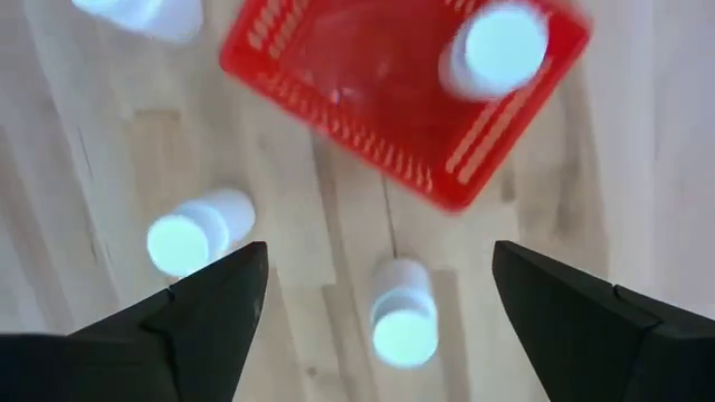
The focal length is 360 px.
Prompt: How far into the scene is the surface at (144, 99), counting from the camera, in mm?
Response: 251 mm.

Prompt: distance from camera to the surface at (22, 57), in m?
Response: 0.250 m.

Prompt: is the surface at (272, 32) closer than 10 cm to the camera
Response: No.

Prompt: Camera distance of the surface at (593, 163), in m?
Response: 0.237 m.

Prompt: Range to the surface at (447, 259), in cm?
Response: 25.9 cm.

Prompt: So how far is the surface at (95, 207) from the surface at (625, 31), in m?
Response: 0.380 m.

